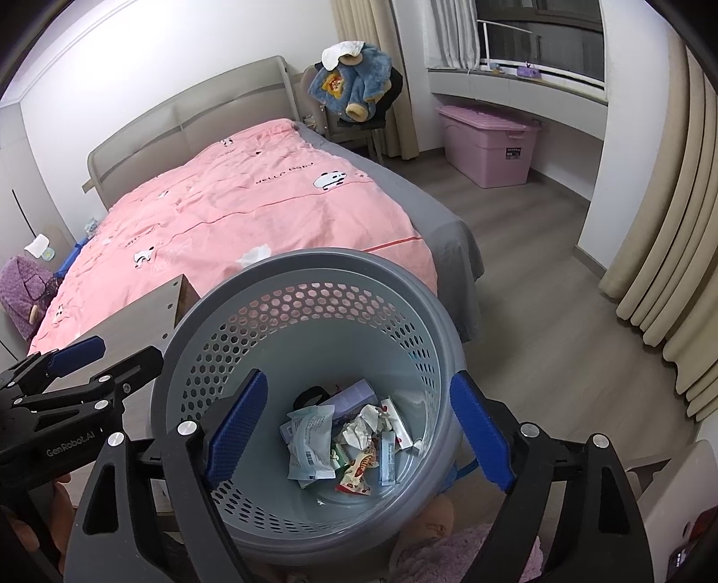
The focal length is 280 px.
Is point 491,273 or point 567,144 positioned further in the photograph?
point 567,144

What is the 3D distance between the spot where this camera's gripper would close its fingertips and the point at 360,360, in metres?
0.235

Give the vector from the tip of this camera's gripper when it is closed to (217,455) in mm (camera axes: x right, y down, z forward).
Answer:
(-44, 11, -63)

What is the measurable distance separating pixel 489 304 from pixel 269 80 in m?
2.182

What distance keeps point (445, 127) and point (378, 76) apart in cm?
78.5

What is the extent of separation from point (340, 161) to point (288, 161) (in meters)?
0.241

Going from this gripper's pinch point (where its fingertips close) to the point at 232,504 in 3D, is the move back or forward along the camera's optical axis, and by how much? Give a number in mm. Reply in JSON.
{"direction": "forward", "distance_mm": 33}

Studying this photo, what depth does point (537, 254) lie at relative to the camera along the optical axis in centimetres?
108.1

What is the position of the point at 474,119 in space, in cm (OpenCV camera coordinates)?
(69.0, -108.9, 129.1)

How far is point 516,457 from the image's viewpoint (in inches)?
2.51

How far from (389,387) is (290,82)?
7.501 ft

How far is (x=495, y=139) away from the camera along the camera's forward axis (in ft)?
4.139

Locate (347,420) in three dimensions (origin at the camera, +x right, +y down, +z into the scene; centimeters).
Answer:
(-1.8, 17.2, 36.9)

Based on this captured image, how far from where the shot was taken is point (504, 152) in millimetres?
1334

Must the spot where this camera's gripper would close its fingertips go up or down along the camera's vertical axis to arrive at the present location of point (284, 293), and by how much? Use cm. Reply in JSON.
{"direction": "up", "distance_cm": 4.4}

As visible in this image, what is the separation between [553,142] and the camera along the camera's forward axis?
1259mm

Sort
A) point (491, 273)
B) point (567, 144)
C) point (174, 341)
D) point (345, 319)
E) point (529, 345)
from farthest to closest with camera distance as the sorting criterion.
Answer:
1. point (567, 144)
2. point (491, 273)
3. point (529, 345)
4. point (345, 319)
5. point (174, 341)

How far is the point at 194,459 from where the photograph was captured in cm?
6.0

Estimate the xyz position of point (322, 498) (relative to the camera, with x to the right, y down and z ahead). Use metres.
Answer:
(-0.052, 0.280, 0.314)

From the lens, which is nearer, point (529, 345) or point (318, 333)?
point (318, 333)

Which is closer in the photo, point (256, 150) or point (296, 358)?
point (296, 358)

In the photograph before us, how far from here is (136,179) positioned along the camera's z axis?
1511mm

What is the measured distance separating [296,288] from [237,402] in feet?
0.667

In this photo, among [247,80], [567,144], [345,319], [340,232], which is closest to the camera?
[345,319]

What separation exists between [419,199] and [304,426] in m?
0.539

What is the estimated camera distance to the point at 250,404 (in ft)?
0.316

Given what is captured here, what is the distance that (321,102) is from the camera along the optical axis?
1188 millimetres
